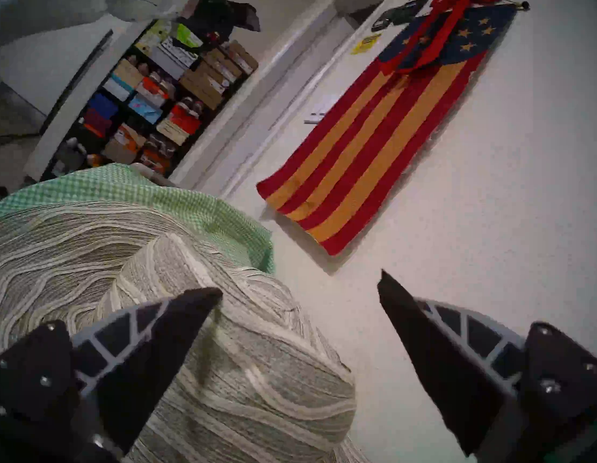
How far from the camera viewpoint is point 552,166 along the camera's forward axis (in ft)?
0.892

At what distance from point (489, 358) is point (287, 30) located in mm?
2421

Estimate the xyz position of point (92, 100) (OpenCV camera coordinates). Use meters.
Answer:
(-1.306, -0.823, 1.408)

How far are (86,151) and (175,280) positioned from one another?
1.950m

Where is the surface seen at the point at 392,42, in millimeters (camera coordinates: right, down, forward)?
(271, -539, 670)

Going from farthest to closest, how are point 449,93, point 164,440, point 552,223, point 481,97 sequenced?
point 449,93, point 481,97, point 552,223, point 164,440

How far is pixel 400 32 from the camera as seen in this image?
2.207 feet

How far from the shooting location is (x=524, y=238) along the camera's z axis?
0.266 meters

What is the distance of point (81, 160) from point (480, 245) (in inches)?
81.84

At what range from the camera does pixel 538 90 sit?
0.324 metres

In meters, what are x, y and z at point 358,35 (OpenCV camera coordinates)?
(0.225, -0.731, 0.880)

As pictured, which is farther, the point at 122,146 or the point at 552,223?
the point at 122,146

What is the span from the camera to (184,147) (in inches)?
70.36

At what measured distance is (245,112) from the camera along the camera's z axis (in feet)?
5.186

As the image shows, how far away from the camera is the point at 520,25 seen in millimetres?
399

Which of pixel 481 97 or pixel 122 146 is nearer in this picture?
pixel 481 97

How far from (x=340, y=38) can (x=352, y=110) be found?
141.1 centimetres

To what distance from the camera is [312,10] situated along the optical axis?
173.7cm

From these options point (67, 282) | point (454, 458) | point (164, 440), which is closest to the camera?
point (164, 440)

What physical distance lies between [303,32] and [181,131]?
1061mm

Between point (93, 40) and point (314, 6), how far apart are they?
1.680 m

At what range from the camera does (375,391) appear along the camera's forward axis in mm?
295

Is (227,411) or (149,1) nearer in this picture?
(227,411)
